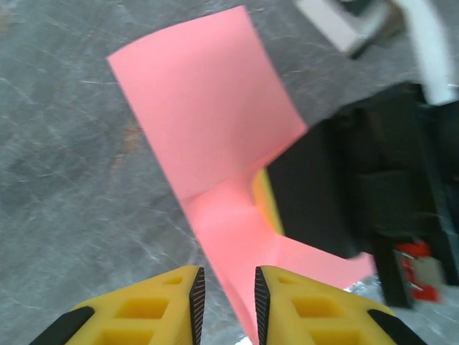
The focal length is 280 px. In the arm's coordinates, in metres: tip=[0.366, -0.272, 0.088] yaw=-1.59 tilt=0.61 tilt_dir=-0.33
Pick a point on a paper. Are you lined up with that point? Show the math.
Paper: at (206, 95)
Spot straight below the gripper: (204, 247)
Offset right in the picture ≈ 0.001 m
Offset up in the picture ≈ 0.095 m
Picture right, in the arm's axes = (cos(yaw), sin(yaw)) = (cos(-1.59), sin(-1.59)) = (-0.019, -1.000)
Picture up, in the arm's axes = (-sin(yaw), cos(yaw)) = (1.000, -0.019)
Move = offset right * picture right + offset up * picture up = 0.001 * (-0.019, -1.000) + 0.095 * (1.000, -0.019) = (0.095, -0.003) m
Goal = tip + move = (0.366, -0.272) + (0.095, -0.003) = (0.461, -0.275) m
Distance to move = sqrt(0.095^2 + (-0.003)^2) = 0.095 m
Lined up (within 0.02 m)? 0.095 >= 0.02, so no
